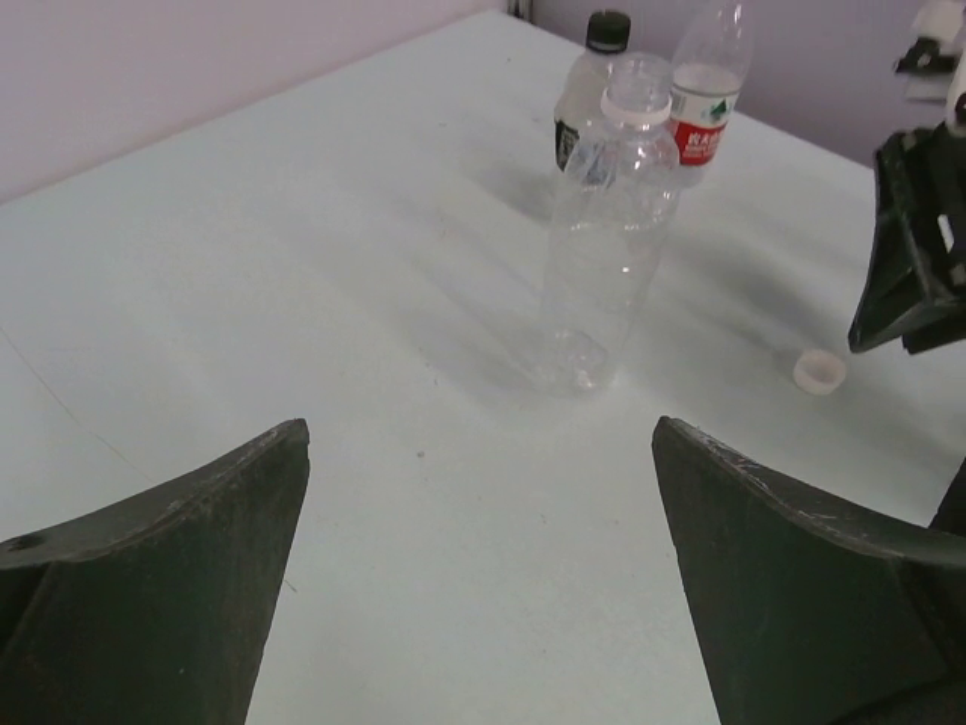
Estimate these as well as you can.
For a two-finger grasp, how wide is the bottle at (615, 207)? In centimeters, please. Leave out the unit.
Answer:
6.0
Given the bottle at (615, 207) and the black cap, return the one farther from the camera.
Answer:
black cap
